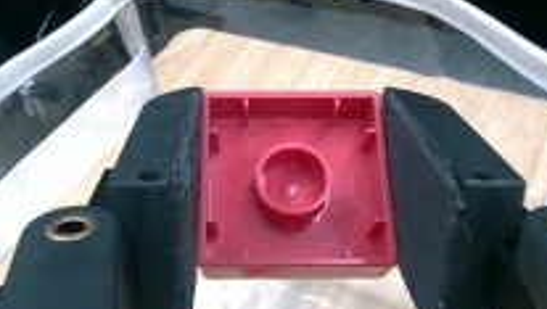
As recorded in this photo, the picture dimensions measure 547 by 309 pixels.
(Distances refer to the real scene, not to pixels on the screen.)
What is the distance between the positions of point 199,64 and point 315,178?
455 mm

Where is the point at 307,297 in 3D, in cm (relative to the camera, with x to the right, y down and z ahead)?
(2.2, 9.2, 37.0)

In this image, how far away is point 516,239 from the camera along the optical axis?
82mm

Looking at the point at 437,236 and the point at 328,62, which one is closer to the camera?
the point at 437,236

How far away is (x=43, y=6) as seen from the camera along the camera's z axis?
1013 millimetres

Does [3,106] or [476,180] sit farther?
[3,106]

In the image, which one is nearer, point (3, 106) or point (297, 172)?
point (297, 172)

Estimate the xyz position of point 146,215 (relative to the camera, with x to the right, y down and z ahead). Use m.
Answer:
(-0.017, 0.008, 0.078)

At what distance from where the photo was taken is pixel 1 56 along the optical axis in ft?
3.171

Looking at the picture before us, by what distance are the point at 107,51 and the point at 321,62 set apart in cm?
28.9

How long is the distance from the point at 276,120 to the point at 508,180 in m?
0.051

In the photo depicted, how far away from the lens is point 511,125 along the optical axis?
442mm

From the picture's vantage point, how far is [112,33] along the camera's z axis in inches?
10.22

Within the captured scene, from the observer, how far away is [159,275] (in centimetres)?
8.2

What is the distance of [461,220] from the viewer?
0.081 meters

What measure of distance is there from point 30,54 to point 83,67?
0.027 metres

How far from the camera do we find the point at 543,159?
0.416 meters

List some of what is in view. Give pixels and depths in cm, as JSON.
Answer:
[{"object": "red block", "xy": [291, 183], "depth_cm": 10.8}]
